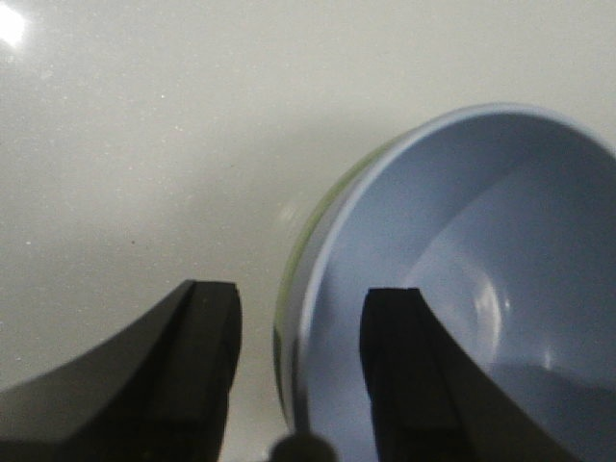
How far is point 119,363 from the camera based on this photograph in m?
0.079

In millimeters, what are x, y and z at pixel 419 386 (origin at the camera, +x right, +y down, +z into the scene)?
(19, 30, 82)

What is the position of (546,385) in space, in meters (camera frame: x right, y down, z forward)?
(0.084, 0.063, 0.169)

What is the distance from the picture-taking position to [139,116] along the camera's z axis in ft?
0.591

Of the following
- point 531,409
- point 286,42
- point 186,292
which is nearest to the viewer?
point 186,292

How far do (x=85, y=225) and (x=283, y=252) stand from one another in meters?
0.075

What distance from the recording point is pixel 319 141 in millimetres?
189

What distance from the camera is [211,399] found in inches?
3.24

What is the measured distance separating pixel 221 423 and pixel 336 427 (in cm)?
6.4

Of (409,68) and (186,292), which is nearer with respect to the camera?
(186,292)

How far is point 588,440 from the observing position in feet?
0.504

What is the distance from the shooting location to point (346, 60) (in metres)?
0.191

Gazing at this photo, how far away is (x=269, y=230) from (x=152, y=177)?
0.049 metres

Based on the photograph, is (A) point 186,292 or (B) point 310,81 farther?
(B) point 310,81

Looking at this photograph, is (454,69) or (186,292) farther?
(454,69)

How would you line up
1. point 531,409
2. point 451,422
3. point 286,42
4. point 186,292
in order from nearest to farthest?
point 451,422 → point 186,292 → point 531,409 → point 286,42

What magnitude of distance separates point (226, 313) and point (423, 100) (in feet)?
0.433

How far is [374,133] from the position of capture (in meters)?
0.192

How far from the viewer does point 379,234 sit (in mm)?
165

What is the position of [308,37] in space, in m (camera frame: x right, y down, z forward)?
(0.000, -0.069, 0.189)

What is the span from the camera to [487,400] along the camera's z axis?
3.05 inches

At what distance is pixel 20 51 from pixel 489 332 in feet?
0.664
